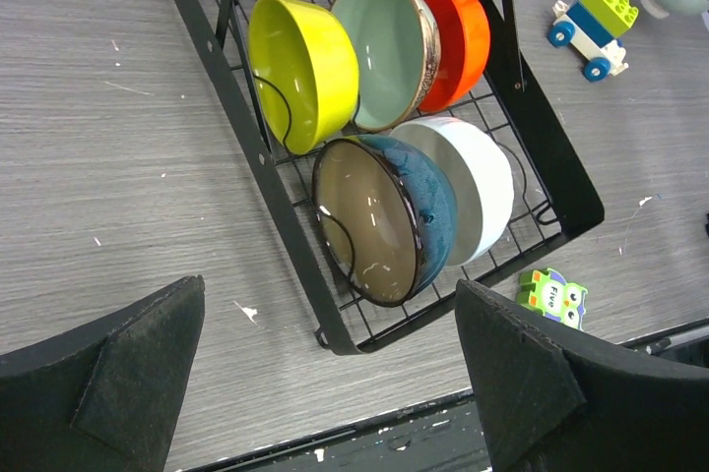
vertically in the picture, does the green toy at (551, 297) go down or up to reach the white bowl at (450, 140)?
Answer:
up
Can you say whether the teal bowl at (383, 194) must move left to come in line with the gripper, which is not moving?
Answer:
yes
Would a person carrying the dish rack at (557, 210) over to the teal bowl at (383, 194) have to move it toward the right or the left side of the photo?
Answer:
left
When the dish rack at (557, 210) is moved over to the teal bowl at (383, 194), does it end up farther from the camera or closer to it?
Answer:
closer
